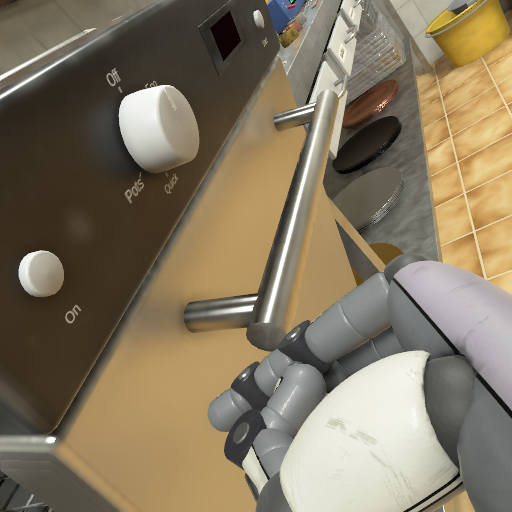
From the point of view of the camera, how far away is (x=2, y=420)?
15.1cm

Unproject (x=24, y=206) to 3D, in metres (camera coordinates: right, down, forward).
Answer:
(-0.081, -0.017, 0.157)

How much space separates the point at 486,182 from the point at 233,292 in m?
1.65

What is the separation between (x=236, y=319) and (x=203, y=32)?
205mm

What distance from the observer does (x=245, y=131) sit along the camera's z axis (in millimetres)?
366

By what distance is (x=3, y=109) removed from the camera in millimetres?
156

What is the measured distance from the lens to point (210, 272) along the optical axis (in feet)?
0.91

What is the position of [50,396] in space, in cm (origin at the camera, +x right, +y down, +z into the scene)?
(-7.0, 4.8, 15.5)

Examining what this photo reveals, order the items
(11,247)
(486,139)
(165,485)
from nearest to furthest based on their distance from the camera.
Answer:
(11,247), (165,485), (486,139)

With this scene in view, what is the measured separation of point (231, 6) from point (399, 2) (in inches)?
111.69

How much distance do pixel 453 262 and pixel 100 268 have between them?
4.908ft

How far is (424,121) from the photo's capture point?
93.60 inches

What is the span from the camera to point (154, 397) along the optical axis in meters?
0.21

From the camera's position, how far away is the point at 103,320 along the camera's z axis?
18.3 centimetres

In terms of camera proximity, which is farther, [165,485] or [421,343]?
[165,485]

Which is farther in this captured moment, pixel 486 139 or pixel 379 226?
pixel 486 139

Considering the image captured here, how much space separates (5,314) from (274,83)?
382mm

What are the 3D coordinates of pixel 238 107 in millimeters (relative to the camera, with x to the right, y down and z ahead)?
(-14, -115, 350)

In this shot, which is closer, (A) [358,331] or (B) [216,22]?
(A) [358,331]

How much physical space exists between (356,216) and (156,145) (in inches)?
54.93

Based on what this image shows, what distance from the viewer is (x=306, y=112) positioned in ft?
1.39

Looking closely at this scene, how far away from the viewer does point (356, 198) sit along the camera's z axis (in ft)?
5.38

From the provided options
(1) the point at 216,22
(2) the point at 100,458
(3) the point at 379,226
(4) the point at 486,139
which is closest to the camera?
(2) the point at 100,458
